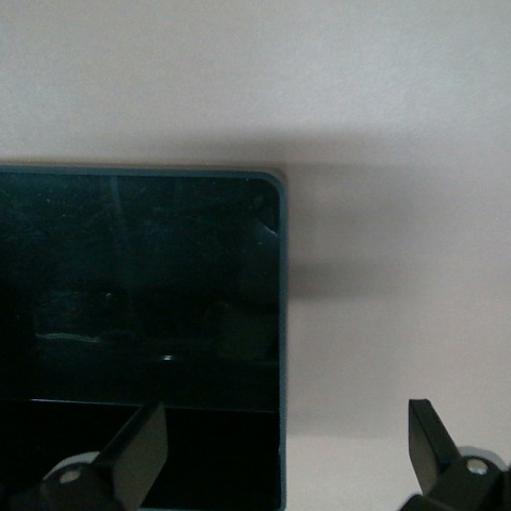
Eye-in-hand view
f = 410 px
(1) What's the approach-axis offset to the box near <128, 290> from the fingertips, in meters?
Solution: around 0.193 m
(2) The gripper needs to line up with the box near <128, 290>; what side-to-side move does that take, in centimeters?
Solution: left 14.8 cm
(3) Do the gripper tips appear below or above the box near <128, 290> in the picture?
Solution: below
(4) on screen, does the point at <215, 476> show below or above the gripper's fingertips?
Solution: below
